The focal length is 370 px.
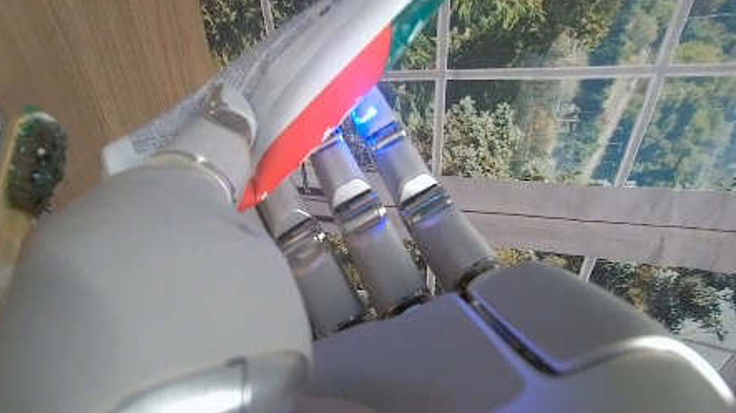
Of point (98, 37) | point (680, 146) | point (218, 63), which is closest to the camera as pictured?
point (98, 37)

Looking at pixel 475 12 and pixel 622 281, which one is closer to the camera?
pixel 475 12

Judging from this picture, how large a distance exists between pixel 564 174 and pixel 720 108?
0.440 feet

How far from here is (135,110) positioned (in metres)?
0.363

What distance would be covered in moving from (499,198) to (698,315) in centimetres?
29.5

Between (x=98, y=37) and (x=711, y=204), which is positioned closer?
(x=98, y=37)

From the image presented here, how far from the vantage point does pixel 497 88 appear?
1.355 feet

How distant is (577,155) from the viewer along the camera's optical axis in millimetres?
430

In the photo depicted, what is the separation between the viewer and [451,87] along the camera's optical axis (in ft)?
1.390

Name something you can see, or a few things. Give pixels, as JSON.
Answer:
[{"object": "toothpaste tube", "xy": [336, 65]}]

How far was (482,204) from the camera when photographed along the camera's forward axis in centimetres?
49.1

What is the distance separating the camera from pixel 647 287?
1.639 ft

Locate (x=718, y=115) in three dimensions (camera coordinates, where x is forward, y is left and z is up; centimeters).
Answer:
(38.0, -32.7, 7.7)

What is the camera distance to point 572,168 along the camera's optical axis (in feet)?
1.438

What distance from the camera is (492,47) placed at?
1.292ft

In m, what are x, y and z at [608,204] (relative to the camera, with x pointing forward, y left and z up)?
(0.452, -0.276, 0.000)

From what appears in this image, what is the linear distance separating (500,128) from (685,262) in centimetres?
27.1

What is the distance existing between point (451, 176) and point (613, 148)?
0.554 ft
